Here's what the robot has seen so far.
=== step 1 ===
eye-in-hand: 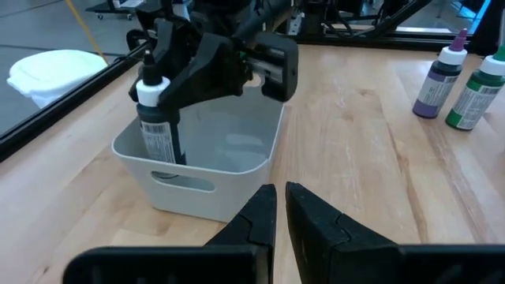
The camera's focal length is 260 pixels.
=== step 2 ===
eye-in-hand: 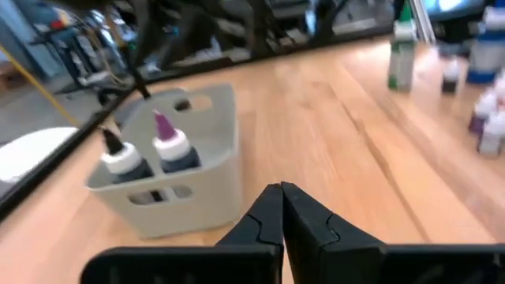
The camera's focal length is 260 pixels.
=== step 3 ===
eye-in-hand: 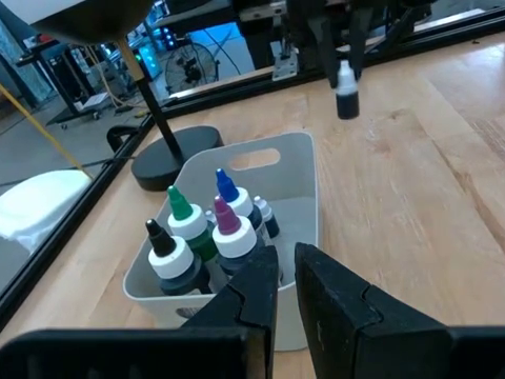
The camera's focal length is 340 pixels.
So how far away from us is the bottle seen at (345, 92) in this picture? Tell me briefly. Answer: I'd estimate 28.1 cm.
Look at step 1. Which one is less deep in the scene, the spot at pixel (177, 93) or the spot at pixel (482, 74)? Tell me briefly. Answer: The spot at pixel (177, 93) is closer.
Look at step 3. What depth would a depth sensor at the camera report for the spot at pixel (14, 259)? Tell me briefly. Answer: Roughly 217.0 cm from the viewpoint.
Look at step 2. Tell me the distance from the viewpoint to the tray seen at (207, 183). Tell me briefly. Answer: 21.7 cm.
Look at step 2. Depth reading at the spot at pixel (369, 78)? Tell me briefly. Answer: Maybe 46.1 cm.
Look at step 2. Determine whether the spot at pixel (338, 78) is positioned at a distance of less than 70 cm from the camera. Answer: yes
